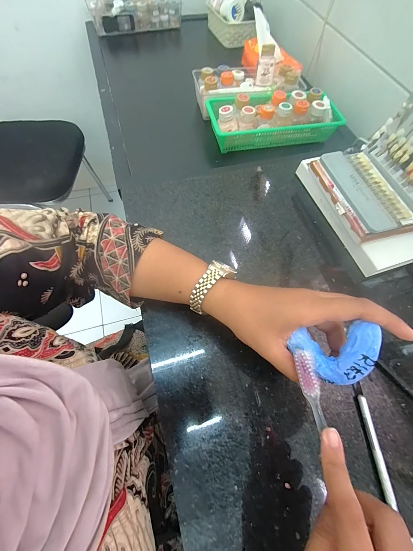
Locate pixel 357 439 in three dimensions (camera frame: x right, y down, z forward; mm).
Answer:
(160, 174, 237)

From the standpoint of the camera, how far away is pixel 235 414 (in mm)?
241

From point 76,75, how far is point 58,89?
0.110 meters

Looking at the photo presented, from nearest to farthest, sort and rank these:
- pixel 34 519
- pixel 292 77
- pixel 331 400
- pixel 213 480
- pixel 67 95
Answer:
pixel 34 519 < pixel 213 480 < pixel 331 400 < pixel 292 77 < pixel 67 95

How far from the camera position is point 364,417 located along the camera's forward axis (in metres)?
0.242

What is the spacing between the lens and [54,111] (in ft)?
3.466

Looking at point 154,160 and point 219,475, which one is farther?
point 154,160

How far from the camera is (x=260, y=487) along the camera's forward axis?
0.217m

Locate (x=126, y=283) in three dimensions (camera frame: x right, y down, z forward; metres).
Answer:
(-0.088, 0.009, 0.245)

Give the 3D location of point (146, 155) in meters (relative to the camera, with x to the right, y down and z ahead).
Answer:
(-0.301, -0.606, 1.129)

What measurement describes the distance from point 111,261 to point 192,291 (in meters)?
0.098

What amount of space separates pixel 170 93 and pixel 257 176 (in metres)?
0.802

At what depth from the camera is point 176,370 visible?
0.257 m

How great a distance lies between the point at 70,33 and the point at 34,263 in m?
1.203

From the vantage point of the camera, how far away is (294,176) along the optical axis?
0.408 metres

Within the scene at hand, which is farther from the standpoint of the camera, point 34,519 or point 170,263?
point 170,263

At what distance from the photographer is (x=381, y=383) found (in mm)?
262

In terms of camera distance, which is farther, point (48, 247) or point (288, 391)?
point (288, 391)

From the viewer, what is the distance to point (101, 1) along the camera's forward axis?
688mm

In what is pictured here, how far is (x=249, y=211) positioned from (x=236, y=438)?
0.306 m

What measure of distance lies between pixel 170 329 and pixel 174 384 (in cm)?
6.2

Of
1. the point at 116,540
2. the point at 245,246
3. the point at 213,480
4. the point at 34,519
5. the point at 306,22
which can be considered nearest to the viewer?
the point at 34,519

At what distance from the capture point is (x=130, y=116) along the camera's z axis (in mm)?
967
